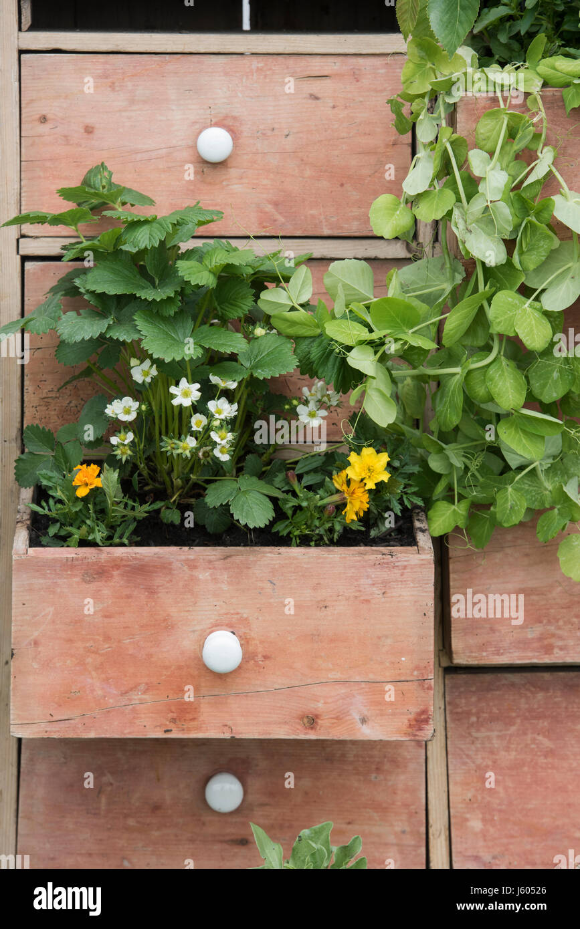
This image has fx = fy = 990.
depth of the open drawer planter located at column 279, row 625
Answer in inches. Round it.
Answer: 34 in.
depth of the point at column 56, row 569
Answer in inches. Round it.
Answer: 34 in.
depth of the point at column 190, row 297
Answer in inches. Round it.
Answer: 35 in.
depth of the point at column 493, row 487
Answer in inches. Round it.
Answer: 36 in.
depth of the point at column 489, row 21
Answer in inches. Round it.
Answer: 36 in.
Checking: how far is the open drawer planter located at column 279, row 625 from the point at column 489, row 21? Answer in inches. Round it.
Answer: 23 in.
